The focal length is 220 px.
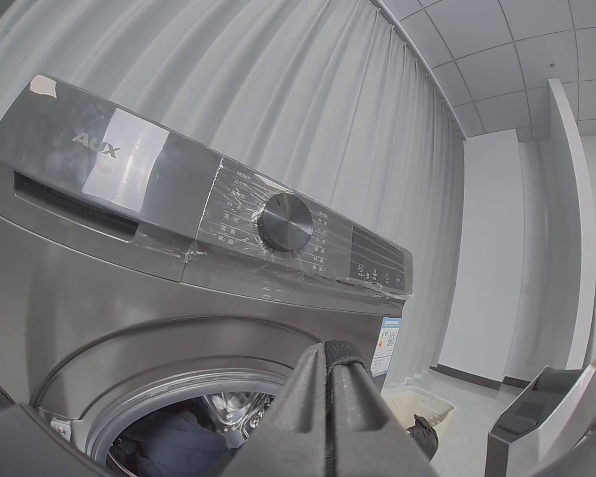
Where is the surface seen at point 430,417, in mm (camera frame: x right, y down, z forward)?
(519, 751, 670)

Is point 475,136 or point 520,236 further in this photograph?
point 475,136

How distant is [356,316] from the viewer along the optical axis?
0.31 m

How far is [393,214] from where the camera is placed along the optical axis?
1278 millimetres

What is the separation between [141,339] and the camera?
6.79 inches

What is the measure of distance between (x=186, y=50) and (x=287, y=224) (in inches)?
33.94

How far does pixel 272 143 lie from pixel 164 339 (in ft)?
2.65

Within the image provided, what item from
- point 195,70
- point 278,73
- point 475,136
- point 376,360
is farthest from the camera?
point 475,136

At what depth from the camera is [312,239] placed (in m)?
0.26

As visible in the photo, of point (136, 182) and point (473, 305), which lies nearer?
point (136, 182)

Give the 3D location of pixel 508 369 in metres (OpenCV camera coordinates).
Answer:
(1.983, 1.319, 1.393)

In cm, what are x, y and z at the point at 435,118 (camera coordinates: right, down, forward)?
(132.4, -117.5, 174.4)

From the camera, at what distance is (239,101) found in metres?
0.76

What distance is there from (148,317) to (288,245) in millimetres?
144

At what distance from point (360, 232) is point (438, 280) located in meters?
1.89

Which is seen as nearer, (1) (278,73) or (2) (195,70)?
(2) (195,70)

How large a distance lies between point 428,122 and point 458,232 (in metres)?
1.20

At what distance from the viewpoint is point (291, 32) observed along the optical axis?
2.822 ft

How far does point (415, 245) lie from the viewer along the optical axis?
1.47 meters

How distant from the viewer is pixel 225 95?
2.383 ft

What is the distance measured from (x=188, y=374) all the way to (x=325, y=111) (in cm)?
112.0

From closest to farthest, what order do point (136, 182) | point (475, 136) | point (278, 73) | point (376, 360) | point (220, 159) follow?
point (136, 182)
point (220, 159)
point (376, 360)
point (278, 73)
point (475, 136)

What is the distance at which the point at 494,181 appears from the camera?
1.90m
